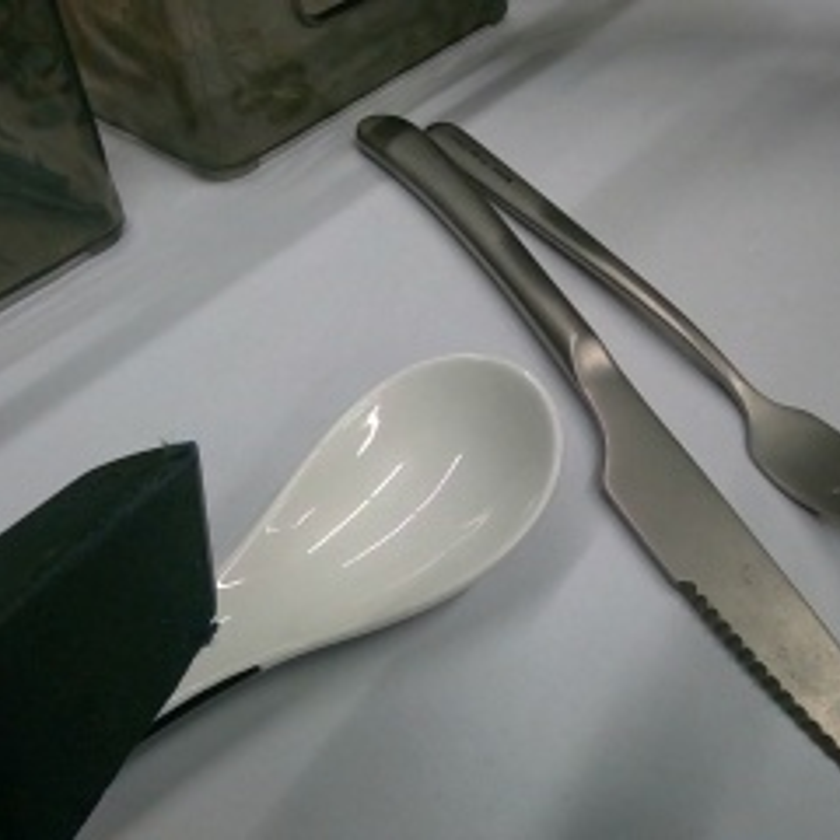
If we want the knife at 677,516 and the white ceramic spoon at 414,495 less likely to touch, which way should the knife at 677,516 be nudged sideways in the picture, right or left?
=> Right
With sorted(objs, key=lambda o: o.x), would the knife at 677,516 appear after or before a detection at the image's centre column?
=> After
